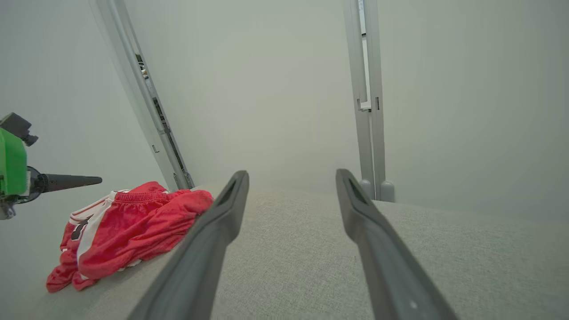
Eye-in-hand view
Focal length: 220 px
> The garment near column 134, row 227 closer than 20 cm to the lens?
No
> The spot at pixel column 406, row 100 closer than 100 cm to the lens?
Yes
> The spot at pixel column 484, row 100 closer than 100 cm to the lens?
Yes
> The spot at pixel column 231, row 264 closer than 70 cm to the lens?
Yes
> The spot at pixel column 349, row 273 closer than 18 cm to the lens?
No
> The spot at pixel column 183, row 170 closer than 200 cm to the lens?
Yes
